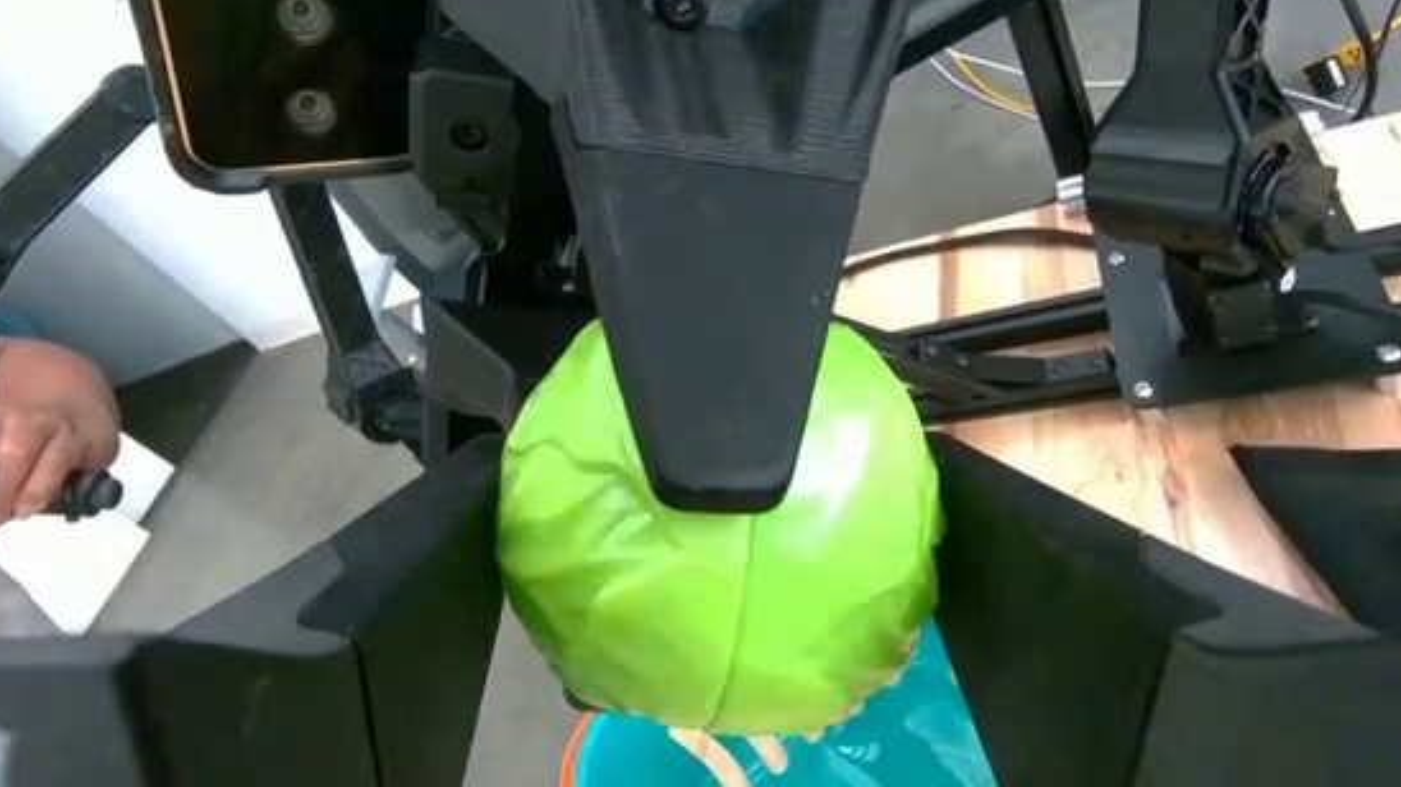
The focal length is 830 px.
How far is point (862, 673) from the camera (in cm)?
8.7
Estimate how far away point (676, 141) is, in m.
0.077
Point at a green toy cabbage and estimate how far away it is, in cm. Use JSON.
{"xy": [717, 622], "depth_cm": 8.2}
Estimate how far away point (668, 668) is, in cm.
8.5
